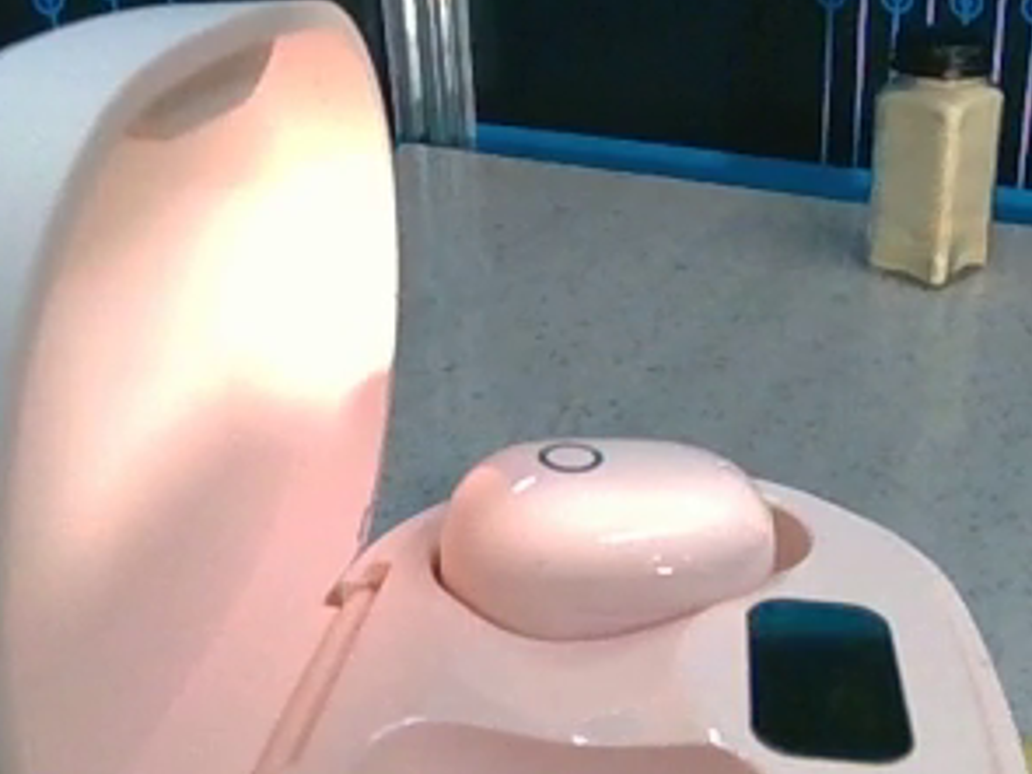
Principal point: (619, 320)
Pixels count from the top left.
so where's the lid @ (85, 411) relative to the camera? x, y, z please, in cm, axes x forward, y right, z down.

(6.2, -2.4, 0.4)

With axes x forward, y right, z down, give the vector in cm that goes from the camera to the pink earbud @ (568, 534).

(8.1, -0.3, 1.3)

